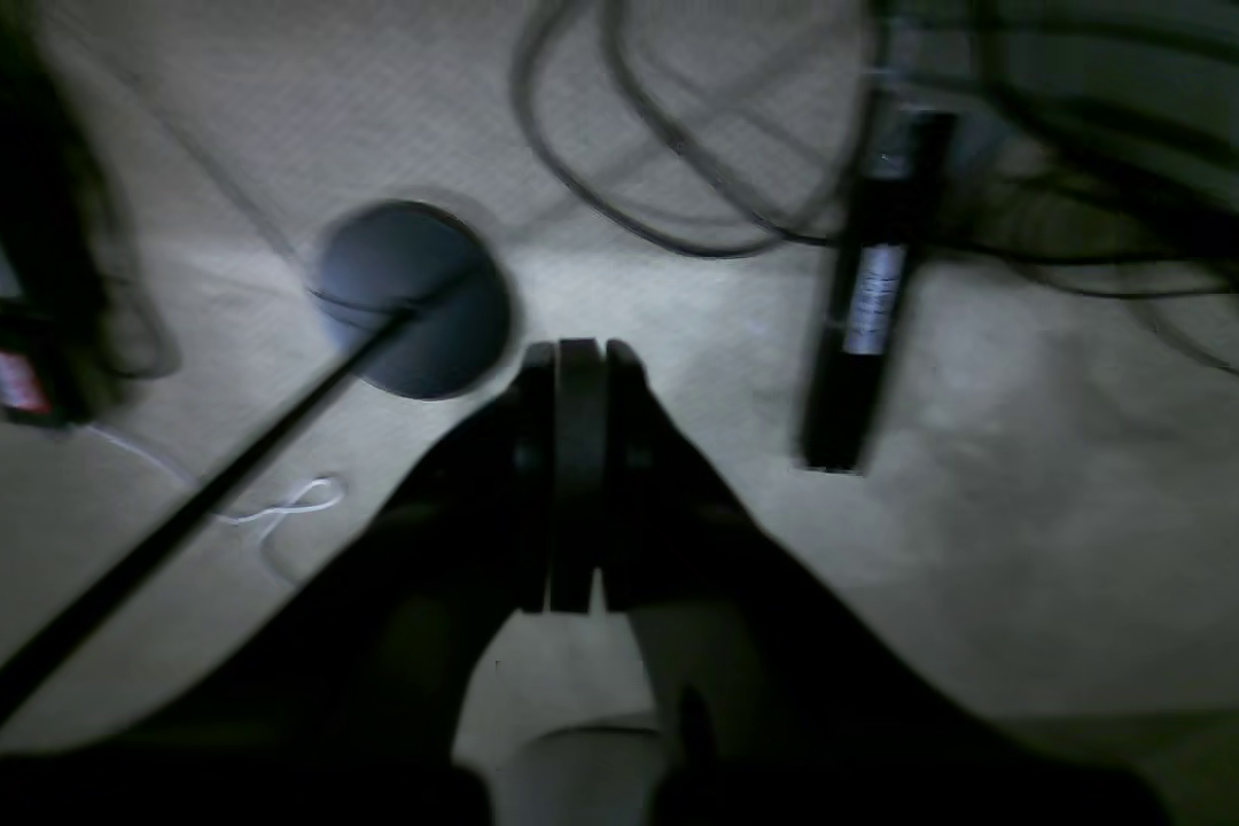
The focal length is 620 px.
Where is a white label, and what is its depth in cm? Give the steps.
Position in the image: (877, 285)
Edges: (862, 355), (886, 246)
Apparent size = √((886 - 862)² + (355 - 246)²) = 112 px
Actual size ≈ 11.4 cm
Distance = focal length · actual size / apparent size = 620 · 11.4 / 112 = 63.1 cm
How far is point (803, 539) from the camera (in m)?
0.829
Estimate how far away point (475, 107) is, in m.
0.632
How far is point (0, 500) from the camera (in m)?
1.136
